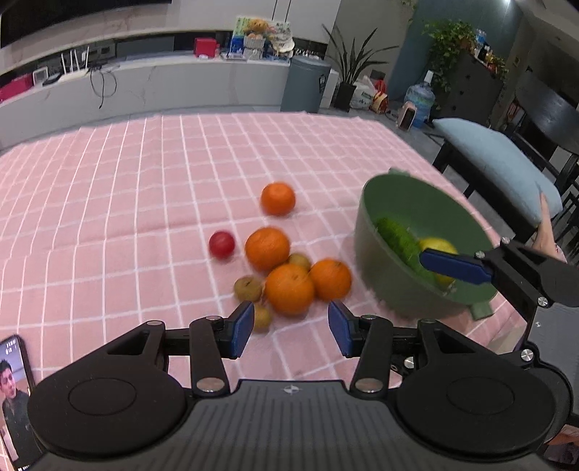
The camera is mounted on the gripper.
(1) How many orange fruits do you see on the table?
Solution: Four
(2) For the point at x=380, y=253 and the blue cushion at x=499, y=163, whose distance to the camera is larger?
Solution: the blue cushion at x=499, y=163
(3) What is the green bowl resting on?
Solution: The green bowl is resting on a table with a pink and white patterned cloth.
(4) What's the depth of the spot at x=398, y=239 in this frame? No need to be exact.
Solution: ~281 millimetres
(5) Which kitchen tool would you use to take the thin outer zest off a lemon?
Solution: A zester or fine grater
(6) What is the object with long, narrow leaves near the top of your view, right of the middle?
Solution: It is a potted plant in a dark pot.
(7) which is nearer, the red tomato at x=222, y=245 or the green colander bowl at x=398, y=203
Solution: the red tomato
